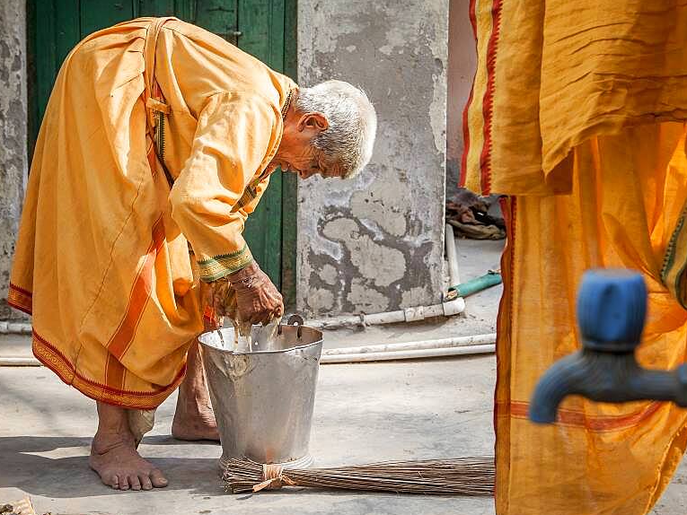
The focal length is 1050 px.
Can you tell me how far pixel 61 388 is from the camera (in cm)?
489

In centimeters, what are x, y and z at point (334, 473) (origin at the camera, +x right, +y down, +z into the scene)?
(-3, 74, 360)

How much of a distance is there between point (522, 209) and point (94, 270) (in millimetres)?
1833

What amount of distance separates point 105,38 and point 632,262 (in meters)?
2.27

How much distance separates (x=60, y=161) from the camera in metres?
3.64

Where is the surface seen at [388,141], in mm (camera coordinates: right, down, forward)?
(246, -637, 5753)

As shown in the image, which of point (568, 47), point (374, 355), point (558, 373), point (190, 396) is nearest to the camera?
point (558, 373)

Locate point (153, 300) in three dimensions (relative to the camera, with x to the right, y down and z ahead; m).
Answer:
(-0.64, 0.14, 3.56)

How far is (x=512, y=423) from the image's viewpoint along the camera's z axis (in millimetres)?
2253

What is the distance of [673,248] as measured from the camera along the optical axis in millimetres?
1935

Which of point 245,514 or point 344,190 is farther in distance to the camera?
point 344,190

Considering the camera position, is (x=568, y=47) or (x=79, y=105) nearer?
(x=568, y=47)

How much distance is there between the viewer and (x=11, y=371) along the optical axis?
516cm

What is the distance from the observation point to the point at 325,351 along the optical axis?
5383 millimetres

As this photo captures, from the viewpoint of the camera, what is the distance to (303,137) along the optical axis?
360 cm

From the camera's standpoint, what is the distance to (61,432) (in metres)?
4.29

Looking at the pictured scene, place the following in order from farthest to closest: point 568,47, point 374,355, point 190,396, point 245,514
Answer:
point 374,355 → point 190,396 → point 245,514 → point 568,47

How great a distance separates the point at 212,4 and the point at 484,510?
11.5ft

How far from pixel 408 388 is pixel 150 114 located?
2017mm

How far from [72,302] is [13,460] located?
0.73 m

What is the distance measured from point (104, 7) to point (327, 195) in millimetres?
1613

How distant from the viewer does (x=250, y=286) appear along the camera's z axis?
11.0ft

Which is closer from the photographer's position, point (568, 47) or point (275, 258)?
point (568, 47)
